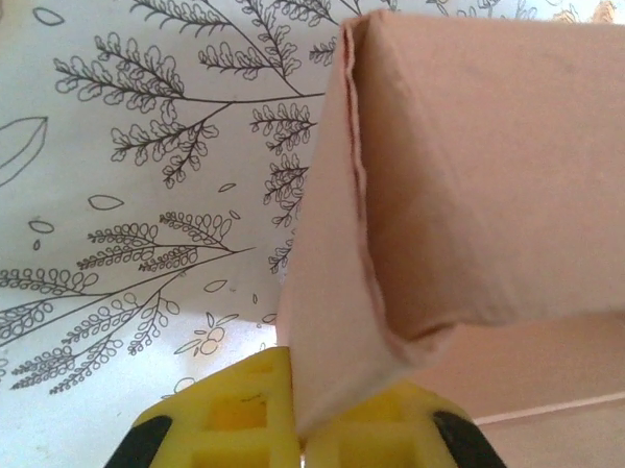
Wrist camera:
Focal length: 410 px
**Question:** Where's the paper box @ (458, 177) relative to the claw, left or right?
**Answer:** Aligning the TCP with the paper box @ (458, 177) requires a shift to the right.

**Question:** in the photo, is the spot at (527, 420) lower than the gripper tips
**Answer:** Yes.

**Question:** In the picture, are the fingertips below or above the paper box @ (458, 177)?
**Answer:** In the picture, the fingertips are below the paper box @ (458, 177).

